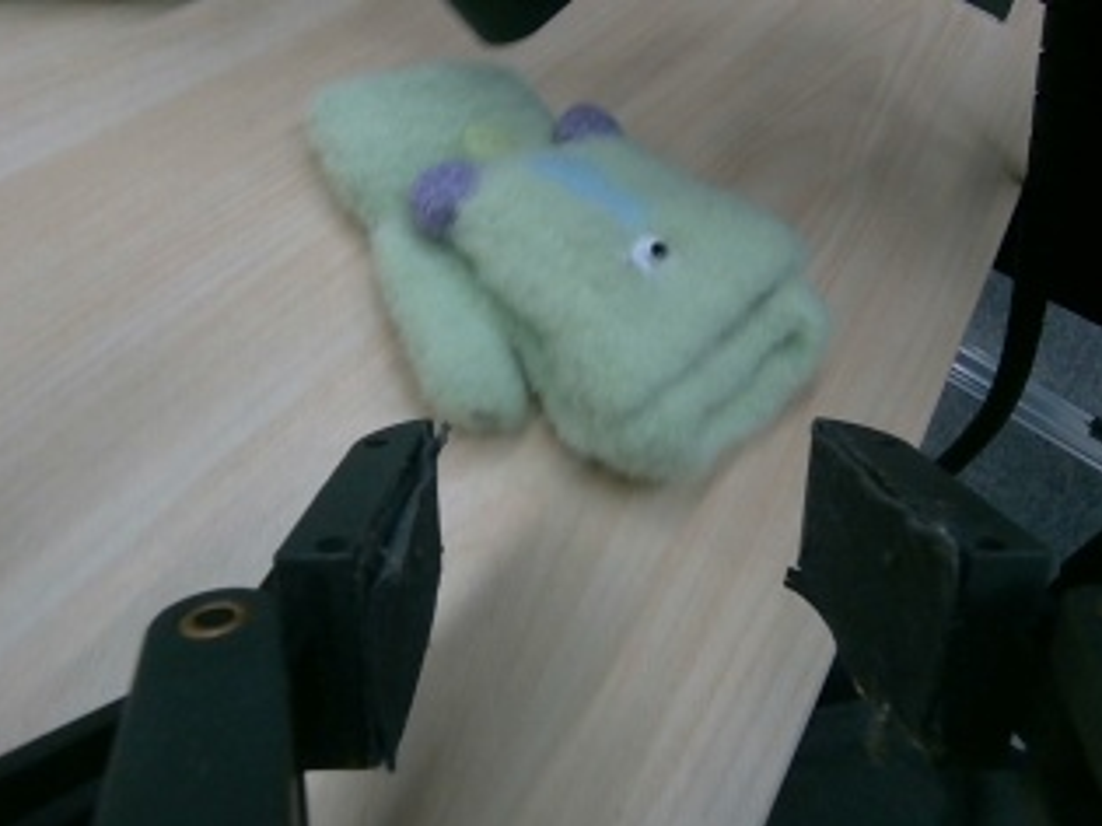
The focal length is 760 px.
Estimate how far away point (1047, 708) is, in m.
0.067
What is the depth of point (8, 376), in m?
0.134
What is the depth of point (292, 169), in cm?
17.6
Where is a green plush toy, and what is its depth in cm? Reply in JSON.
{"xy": [596, 288], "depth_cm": 13.8}
